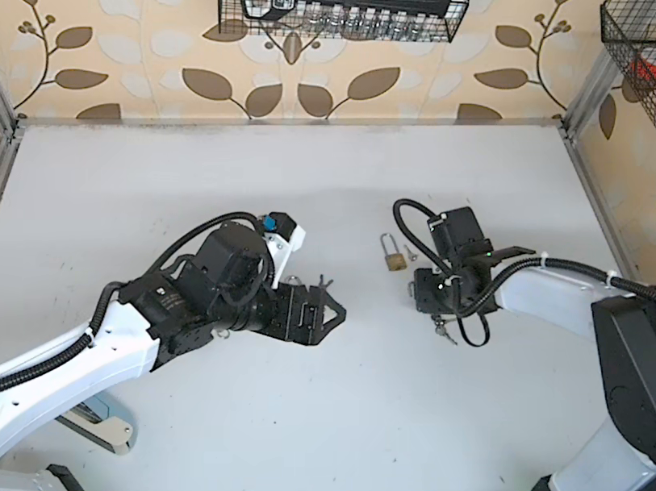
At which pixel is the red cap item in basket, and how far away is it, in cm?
(653, 61), 88.5 cm
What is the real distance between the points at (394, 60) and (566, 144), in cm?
39.5
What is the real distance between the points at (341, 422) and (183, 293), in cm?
38.8
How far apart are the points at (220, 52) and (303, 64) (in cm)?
16.3
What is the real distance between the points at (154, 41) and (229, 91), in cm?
18.5
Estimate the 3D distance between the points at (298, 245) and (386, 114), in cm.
60.2
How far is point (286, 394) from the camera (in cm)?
87.4
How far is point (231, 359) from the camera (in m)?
0.936
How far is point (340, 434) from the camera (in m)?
0.886
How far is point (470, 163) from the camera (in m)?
1.145
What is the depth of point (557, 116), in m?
1.260
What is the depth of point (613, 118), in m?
1.152
